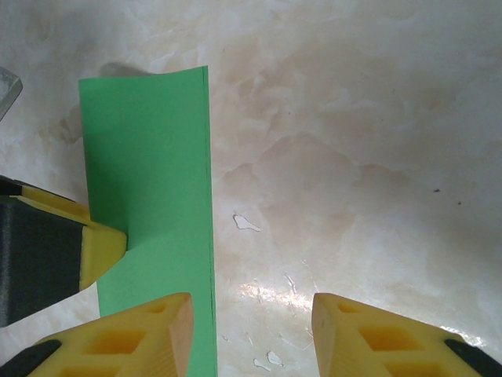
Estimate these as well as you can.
Query: Say whether the arm needs to shift left or right to align with the paper at [149, 173].
A. right B. left
Result: B
Query: Still short of the paper at [149, 173] after the jaws advance 20 cm straight ahead?
A. No B. Yes
Result: A
